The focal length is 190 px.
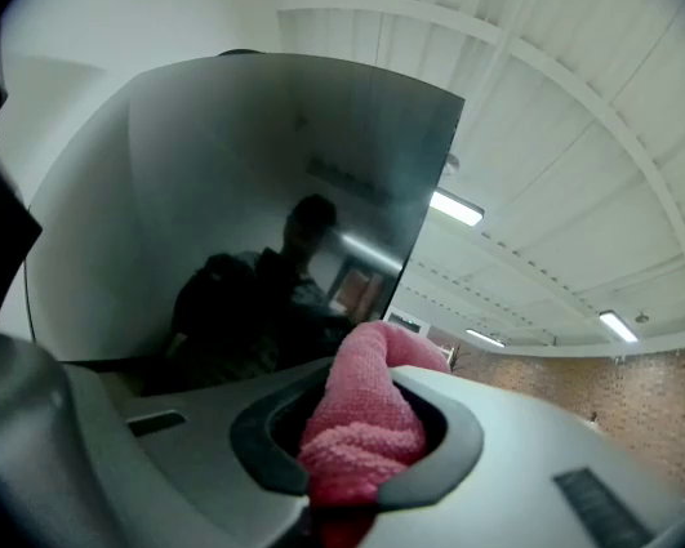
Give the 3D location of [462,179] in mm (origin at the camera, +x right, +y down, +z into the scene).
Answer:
(1039, -822, 1408)

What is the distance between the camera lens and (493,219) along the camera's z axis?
156.9cm

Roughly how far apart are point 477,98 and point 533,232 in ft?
4.53

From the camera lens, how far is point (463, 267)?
2.57 m

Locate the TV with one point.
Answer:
(268, 192)

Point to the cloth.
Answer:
[360, 432]

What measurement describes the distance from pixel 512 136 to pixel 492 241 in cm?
126.3

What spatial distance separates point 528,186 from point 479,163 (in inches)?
17.71

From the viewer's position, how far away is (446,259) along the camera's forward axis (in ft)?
8.64

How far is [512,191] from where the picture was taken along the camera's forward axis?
3.915ft

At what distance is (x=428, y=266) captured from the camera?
3.11 meters

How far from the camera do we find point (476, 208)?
1187mm

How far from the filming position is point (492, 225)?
5.355 ft

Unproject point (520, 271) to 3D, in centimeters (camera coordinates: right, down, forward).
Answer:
(203.8, -1.0, 173.2)

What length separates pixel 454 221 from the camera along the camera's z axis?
75.78 inches

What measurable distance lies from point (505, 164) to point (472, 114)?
46.7cm
